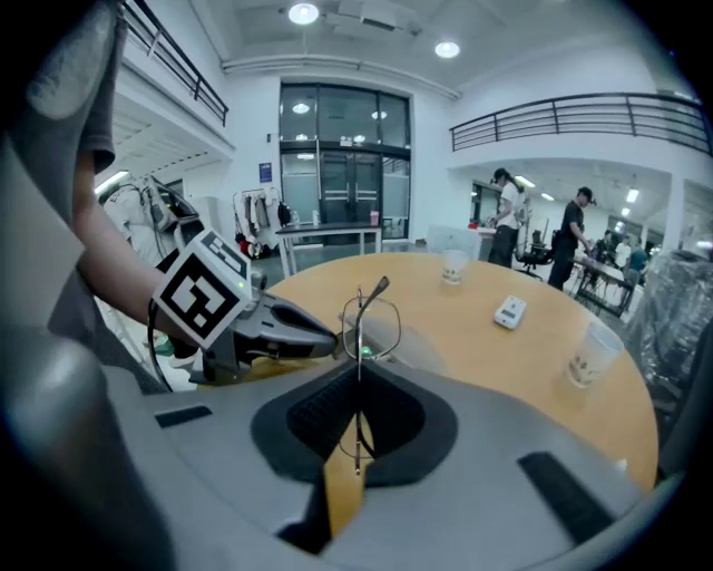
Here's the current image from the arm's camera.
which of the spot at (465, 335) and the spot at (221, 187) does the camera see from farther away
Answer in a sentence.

Comparing the spot at (221, 187) and the spot at (465, 335), the more distant object is the spot at (221, 187).

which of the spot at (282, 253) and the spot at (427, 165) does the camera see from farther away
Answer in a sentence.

Comparing the spot at (427, 165) and the spot at (282, 253), the more distant object is the spot at (427, 165).

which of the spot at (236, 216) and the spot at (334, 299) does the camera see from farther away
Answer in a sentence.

Comparing the spot at (334, 299) and the spot at (236, 216), the more distant object is the spot at (236, 216).

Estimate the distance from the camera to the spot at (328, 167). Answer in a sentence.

From the look of it, the spot at (328, 167) is 377 centimeters from the camera.

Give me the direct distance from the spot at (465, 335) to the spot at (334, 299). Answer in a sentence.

The Euclidean distance from the spot at (465, 335) to the spot at (334, 299) measures 29 centimeters.

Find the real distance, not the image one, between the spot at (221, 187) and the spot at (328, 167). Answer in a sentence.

Measured in 3D, the distance from the spot at (221, 187) to the spot at (328, 167) is 267 centimeters.

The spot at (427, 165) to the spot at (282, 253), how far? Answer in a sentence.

Measured in 3D, the distance from the spot at (427, 165) to the spot at (282, 253) is 435 centimeters.

